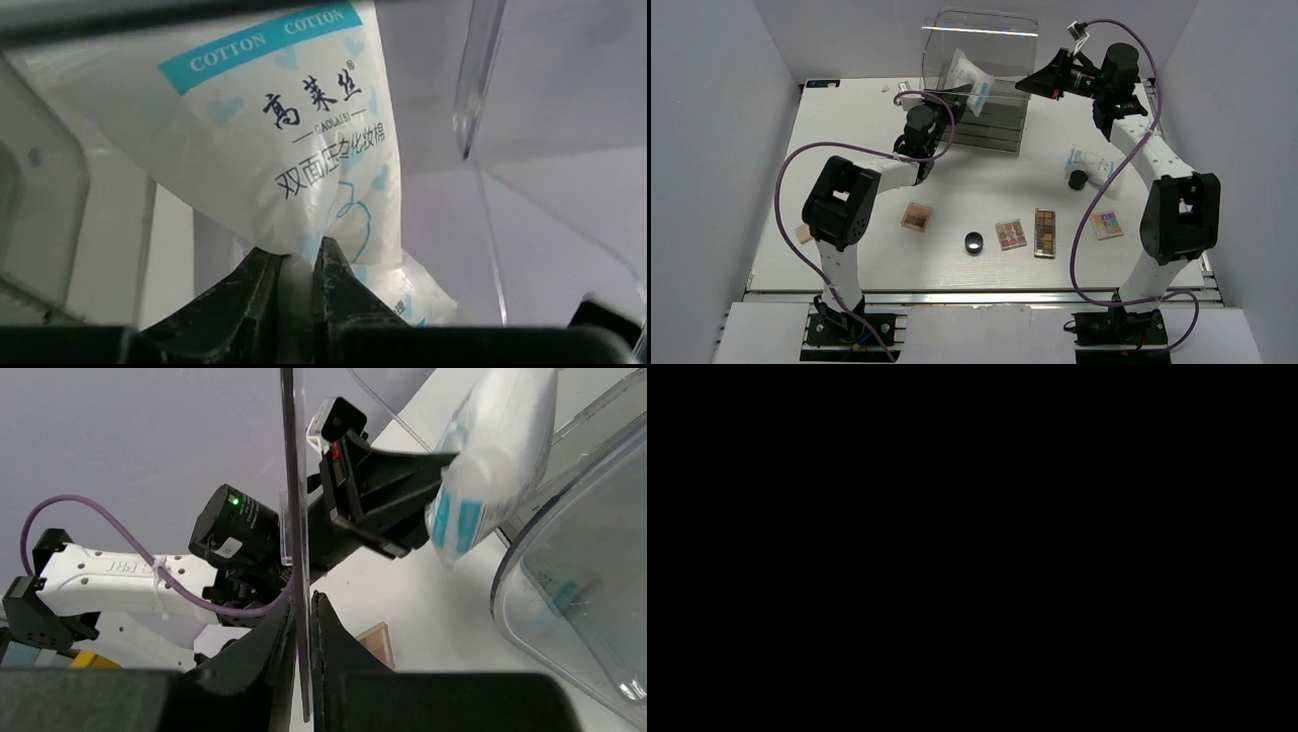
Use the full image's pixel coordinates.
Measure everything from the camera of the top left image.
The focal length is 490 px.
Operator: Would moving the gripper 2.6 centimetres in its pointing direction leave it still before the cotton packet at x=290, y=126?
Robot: no
